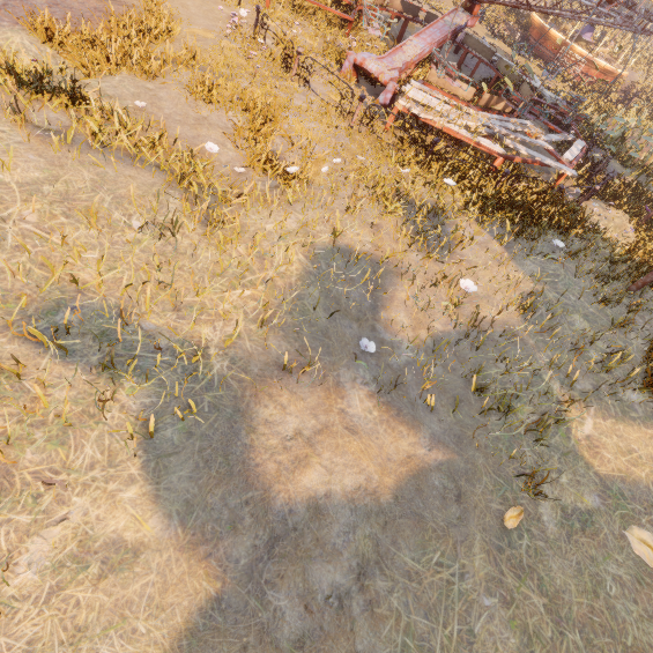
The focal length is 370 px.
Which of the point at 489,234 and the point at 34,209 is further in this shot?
the point at 489,234

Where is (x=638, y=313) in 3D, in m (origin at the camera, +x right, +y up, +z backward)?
(6.29, 0.24, -7.42)

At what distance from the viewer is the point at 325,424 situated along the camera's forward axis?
4239 mm

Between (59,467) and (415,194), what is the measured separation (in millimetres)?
7749

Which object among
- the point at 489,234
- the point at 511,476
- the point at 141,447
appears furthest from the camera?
the point at 489,234

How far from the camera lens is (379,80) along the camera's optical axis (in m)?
10.3

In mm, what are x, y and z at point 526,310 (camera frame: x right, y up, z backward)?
(3497, 273, -6457)

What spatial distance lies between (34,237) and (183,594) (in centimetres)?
376

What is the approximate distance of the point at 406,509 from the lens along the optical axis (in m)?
3.87

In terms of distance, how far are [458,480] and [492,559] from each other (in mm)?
834

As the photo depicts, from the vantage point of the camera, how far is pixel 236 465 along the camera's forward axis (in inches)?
139

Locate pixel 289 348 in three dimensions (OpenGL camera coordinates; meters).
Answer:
(-0.48, -0.29, -4.74)

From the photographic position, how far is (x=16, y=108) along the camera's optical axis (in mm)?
5069

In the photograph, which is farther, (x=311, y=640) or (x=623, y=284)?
(x=623, y=284)

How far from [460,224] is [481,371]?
3509 millimetres

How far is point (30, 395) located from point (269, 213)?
13.1 ft

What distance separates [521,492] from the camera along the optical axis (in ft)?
14.5

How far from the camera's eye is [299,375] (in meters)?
4.37

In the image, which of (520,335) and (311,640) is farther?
(520,335)

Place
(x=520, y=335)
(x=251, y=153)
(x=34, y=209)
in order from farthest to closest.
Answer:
(x=251, y=153)
(x=520, y=335)
(x=34, y=209)

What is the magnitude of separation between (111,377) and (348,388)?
263 centimetres

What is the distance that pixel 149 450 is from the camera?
3300 millimetres

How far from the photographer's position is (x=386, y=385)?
4935 mm
